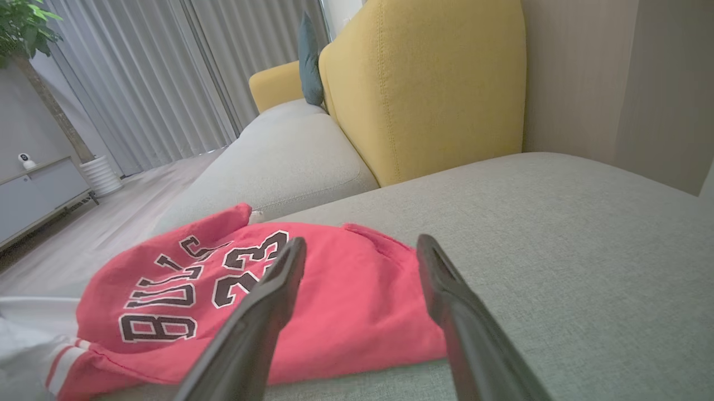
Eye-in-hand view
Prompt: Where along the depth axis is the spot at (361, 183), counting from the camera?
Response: Roughly 64.1 centimeters from the viewpoint.

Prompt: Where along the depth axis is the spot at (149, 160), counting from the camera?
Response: Roughly 343.1 centimeters from the viewpoint.

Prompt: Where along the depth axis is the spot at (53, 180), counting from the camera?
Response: Roughly 214.2 centimeters from the viewpoint.

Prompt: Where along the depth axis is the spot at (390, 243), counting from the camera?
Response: Roughly 26.3 centimeters from the viewpoint.

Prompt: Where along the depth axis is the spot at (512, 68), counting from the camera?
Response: Roughly 49.6 centimeters from the viewpoint.

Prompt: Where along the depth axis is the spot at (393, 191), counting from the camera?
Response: Roughly 42.6 centimeters from the viewpoint.

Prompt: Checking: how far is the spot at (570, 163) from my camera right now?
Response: I'd estimate 38.7 centimeters.

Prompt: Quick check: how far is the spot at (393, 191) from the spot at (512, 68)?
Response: Roughly 33.6 centimeters.

